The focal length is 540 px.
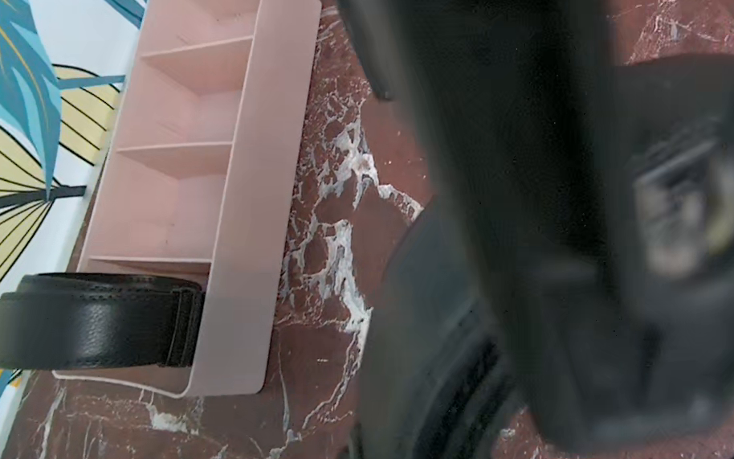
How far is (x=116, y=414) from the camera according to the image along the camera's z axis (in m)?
0.443

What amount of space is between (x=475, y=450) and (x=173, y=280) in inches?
11.66

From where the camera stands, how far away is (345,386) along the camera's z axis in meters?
0.359

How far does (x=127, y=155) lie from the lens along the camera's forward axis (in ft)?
1.369

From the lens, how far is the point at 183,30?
1.503 feet

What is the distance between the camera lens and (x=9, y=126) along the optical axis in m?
0.489

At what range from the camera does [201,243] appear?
1.436 feet

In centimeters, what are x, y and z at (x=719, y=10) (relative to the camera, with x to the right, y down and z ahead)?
(21.2, -12.3, 29.5)

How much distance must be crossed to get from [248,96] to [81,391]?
0.267 metres

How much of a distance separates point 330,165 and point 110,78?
0.976 feet

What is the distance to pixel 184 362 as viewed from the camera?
0.325 metres

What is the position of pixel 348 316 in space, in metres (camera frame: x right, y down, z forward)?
(-0.010, 0.051, 0.369)

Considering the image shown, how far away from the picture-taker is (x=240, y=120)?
35.5cm

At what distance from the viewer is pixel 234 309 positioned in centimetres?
35.6

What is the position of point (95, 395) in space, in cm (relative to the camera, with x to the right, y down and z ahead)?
(-20.7, 11.7, 45.6)

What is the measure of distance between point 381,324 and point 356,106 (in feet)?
1.063
